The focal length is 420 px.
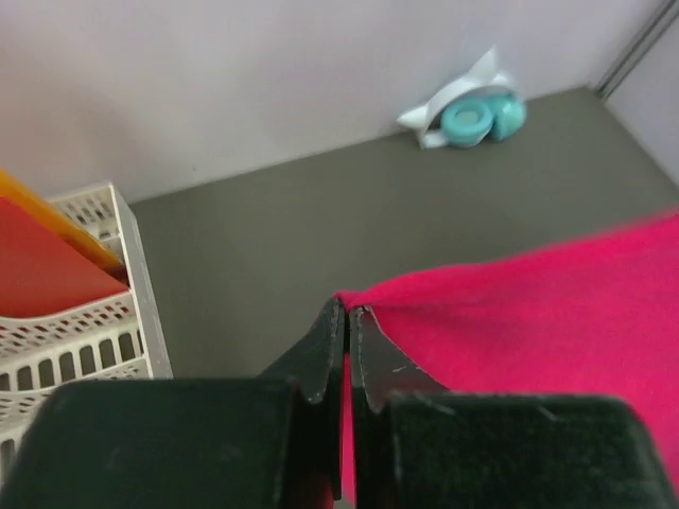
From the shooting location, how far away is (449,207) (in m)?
0.683

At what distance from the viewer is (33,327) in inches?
17.96

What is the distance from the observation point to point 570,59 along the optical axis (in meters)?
0.766

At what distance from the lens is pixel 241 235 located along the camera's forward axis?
619 millimetres

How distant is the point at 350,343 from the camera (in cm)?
10.6

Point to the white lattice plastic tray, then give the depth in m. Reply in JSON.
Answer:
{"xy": [96, 318], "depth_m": 0.496}

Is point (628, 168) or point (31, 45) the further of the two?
point (628, 168)

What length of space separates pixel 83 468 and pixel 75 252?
39.2 cm

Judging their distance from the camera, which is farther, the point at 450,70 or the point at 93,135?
the point at 450,70

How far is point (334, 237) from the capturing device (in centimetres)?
63.4

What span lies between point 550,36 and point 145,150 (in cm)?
66.2

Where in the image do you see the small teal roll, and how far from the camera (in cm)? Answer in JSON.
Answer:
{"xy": [477, 111], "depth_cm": 70.7}

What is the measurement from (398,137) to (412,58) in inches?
6.14

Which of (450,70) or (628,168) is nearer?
(450,70)

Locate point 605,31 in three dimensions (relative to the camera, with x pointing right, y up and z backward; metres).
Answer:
(0.465, 0.400, -0.731)

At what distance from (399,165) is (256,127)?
0.819ft

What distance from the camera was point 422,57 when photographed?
608 millimetres

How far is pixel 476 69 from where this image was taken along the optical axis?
0.624m

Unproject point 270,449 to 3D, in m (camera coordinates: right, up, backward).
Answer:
(-0.006, -0.016, -0.033)
